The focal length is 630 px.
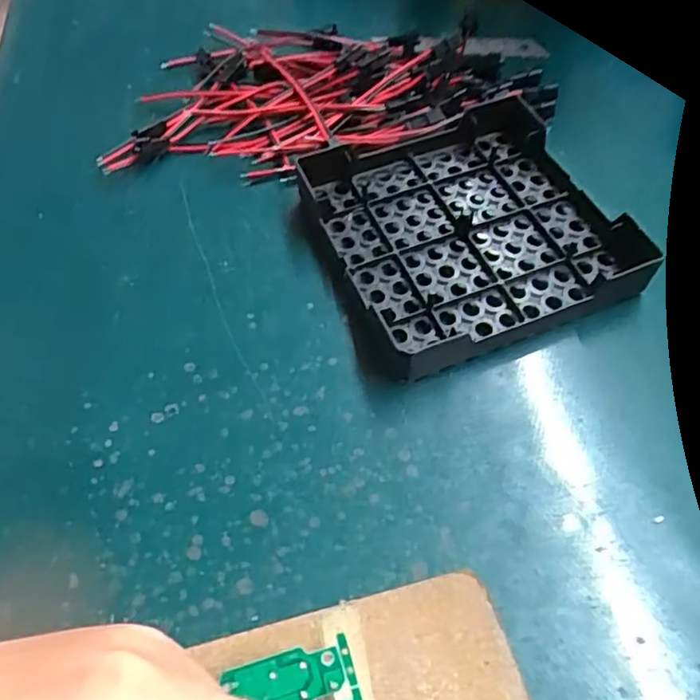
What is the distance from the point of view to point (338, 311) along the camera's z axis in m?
0.259

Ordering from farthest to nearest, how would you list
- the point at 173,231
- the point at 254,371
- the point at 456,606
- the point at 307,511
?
the point at 173,231 > the point at 254,371 > the point at 307,511 > the point at 456,606

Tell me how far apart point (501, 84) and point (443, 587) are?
249 millimetres

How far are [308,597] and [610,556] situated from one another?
0.100 m

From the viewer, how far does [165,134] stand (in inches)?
12.45

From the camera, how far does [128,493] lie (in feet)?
0.730

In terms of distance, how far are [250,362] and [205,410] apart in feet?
0.085

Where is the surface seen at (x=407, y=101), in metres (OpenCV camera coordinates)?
(0.028, -0.122, 0.306)

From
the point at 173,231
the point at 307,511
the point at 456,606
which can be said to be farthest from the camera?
the point at 173,231

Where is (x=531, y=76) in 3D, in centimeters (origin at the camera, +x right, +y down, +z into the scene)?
(9.6, -14.5, 33.1)

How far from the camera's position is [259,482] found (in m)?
0.224

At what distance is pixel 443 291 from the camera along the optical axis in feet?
0.847

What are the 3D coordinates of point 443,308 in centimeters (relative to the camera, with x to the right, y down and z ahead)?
(3.8, -1.7, 25.3)

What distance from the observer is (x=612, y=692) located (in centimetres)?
18.5

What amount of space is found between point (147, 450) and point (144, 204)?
0.127m

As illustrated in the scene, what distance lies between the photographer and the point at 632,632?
0.635 ft

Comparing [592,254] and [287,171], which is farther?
[287,171]

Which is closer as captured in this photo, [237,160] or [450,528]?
[450,528]

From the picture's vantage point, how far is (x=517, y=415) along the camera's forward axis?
0.233 m

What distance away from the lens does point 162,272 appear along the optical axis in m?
0.277

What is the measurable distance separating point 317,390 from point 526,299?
0.093 meters

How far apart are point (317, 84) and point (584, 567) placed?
0.832 ft

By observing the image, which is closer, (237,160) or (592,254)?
(592,254)
